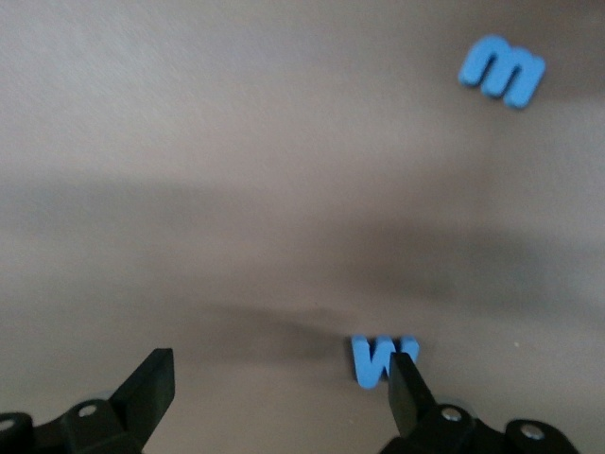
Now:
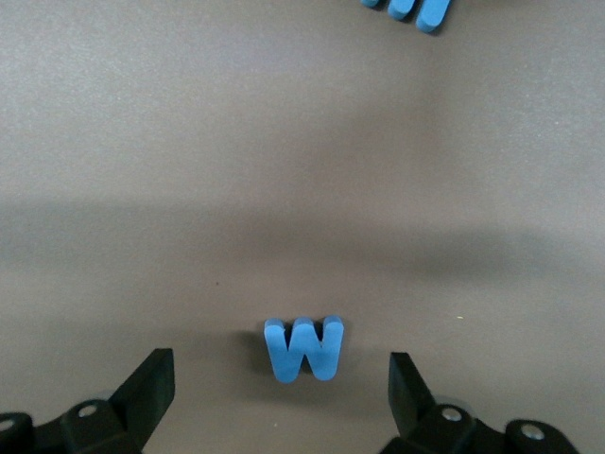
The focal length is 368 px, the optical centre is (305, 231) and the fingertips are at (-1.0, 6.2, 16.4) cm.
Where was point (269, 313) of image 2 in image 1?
[359, 332]
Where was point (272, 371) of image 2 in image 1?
[356, 378]
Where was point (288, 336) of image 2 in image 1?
[372, 350]
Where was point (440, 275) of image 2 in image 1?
[503, 308]
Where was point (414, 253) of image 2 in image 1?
[483, 289]
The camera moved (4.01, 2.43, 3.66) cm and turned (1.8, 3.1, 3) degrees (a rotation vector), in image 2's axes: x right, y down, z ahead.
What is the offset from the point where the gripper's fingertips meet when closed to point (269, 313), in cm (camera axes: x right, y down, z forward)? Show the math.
Match in image 1: (359, 332)
Lens distortion: small
Without the rotation = (359, 332) rotated by (-1.8, -3.1, -3) degrees = (345, 341)
Shift in x = 345 - 269 = 76 px
Pixels from centre = 345 - 305 = 40 px
Depth = (focal length · move right - pixels from centre · move ahead) / shift = (368 · 4.01 - 40 · 3.66) / 76 = (1475.68 - 146.4) / 76 = 1329.28 / 76 = 17.5 cm
Right of the camera = (x - centre x) · depth / focal length = (269 - 305) · 17.5 / 368 = -1.7 cm
Down from the camera = (y - centre y) · depth / focal length = (313 - 231) · 17.5 / 368 = 3.9 cm
From the fingertips = (right, down, depth) - fingertips = (-1.7, 3.9, 17.5) - (-1.0, 6.2, 16.4) = (-0.7, -2.3, 1.1) cm
Between the fingers? no
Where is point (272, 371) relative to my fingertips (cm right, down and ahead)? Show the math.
Match in image 1: (356, 378)
Lens distortion: small
Without the rotation = (356, 378) rotated by (-1.8, -3.1, -3) degrees = (344, 388)
Shift in x = 344 - 272 = 72 px
Pixels from centre = 344 - 305 = 39 px
Depth = (focal length · move right - pixels from centre · move ahead) / shift = (368 · 4.01 - 39 · 3.66) / 72 = (1475.68 - 142.74) / 72 = 1332.94 / 72 = 18.5 cm
Right of the camera = (x - centre x) · depth / focal length = (272 - 305) · 18.5 / 368 = -1.7 cm
Down from the camera = (y - centre y) · depth / focal length = (371 - 231) · 18.5 / 368 = 7.0 cm
From the fingertips = (right, down, depth) - fingertips = (-1.7, 7.0, 18.5) - (-1.0, 6.2, 16.4) = (-0.7, 0.8, 2.1) cm
Between the fingers? no
